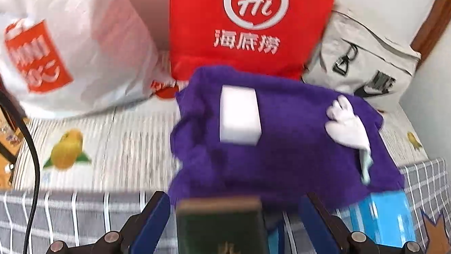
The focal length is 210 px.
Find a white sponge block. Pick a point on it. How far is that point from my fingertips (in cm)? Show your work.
Where the fingertips would meet: pixel (234, 194), depth ≈ 13.1 cm
White sponge block: pixel (239, 119), depth ≈ 26.8 cm
Forward = object depth - fingertip depth = 26.8 - 13.1 = 13.7 cm
Right of the fingertips ≈ 0.6 cm
Down from the fingertips ≈ -6.2 cm
Straight-line distance = √(forward² + right² + down²) = √(13.7² + 0.6² + (-6.2)²) = 15.0 cm
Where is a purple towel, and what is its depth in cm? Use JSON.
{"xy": [289, 155], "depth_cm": 28.7}
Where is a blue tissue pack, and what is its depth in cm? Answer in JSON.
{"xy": [386, 222], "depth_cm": 19.9}
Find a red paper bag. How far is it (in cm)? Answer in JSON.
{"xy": [255, 2], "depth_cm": 22.8}
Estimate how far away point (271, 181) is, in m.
0.257
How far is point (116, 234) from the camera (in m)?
0.069
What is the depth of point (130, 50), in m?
0.223
